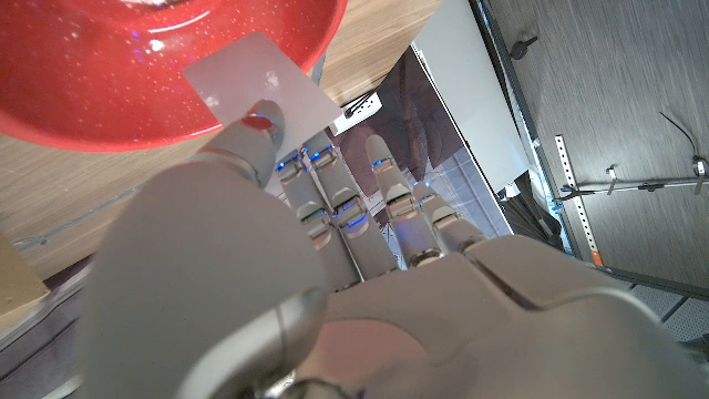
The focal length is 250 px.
What's the camera depth reading for point (95,68)?
14.0 cm.

Guess how far point (543,39) is from the lens.
132.3 cm.

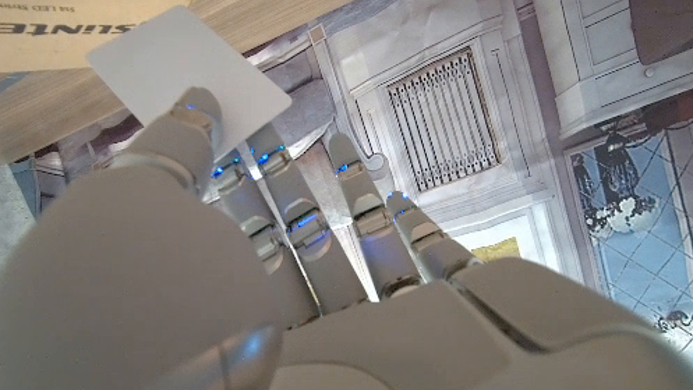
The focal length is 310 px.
What's the camera depth reading for point (391,120)?
59.1 cm.

Guess how far the package seen at (6,18) is from the lens.
16.3 cm.

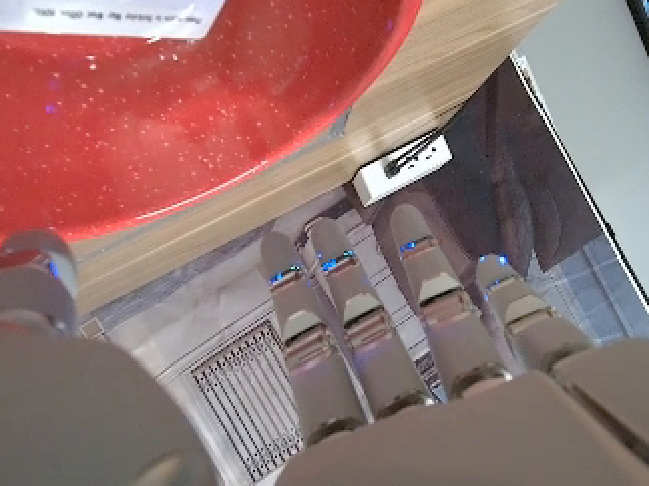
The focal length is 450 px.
What's the camera depth reading for point (386,175)?
66.9 cm.

Guess how far point (71,39) is from the lens.
17.6 cm.

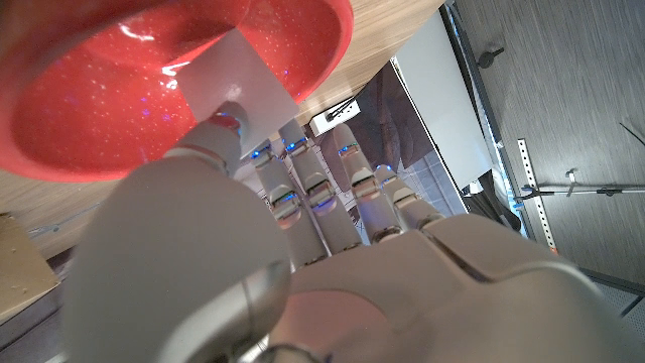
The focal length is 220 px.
What's the camera depth reading for point (461,184)?
169.4 cm.

Guess how far point (66,250) is from the lens.
59.2 cm.

